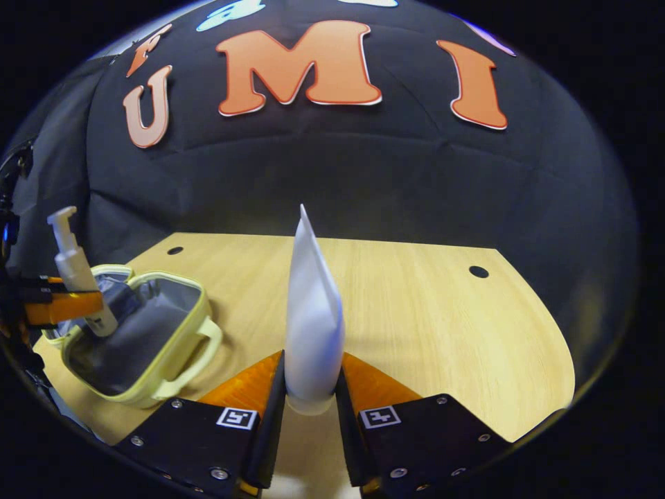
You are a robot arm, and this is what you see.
Give me the depth of the white tube @ column 314, row 319. Reply in plain English.
Answer: Looks like 9.3 centimeters.
Tell me which of the bare wooden table @ column 428, row 312 and the surface at column 454, row 341 is more distant from the lens. Reply in plain English.
Answer: Farther: the bare wooden table @ column 428, row 312
What's farther from the viewpoint: the surface at column 331, row 326 or the surface at column 167, row 364? Reply in plain English.
Answer: The surface at column 167, row 364 is more distant.
